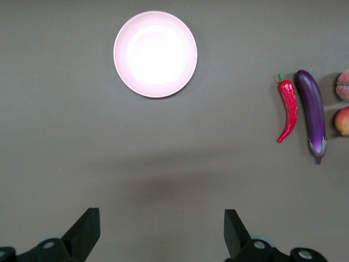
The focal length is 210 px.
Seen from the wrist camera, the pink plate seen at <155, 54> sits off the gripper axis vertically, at twenty-two centimetres up.
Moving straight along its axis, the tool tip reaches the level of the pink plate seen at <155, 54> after thirty-seven centimetres.
